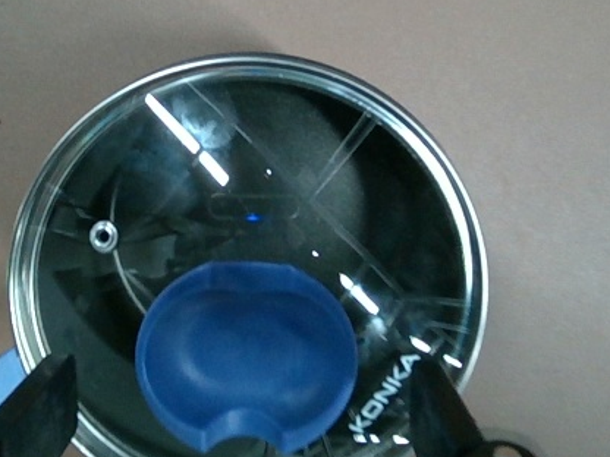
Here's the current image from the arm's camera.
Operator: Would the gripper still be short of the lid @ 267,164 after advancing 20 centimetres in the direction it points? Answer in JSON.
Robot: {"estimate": false}
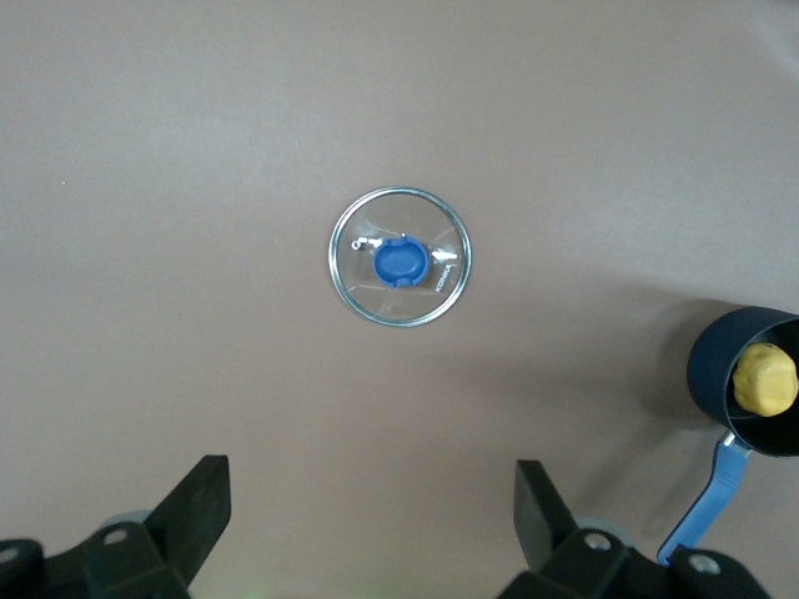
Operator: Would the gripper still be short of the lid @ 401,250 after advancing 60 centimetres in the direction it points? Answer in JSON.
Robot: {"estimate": false}
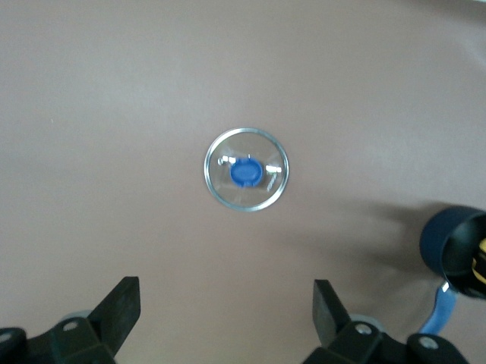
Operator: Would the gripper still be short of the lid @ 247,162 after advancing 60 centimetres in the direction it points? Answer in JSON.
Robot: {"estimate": false}
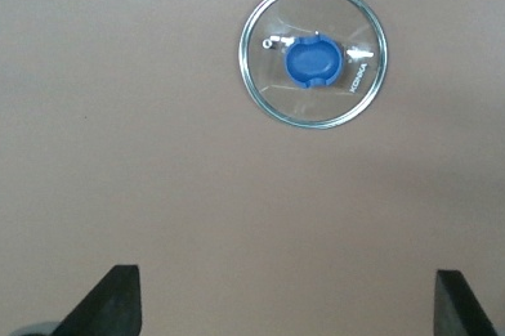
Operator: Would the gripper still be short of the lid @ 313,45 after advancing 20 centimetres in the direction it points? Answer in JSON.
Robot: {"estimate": true}
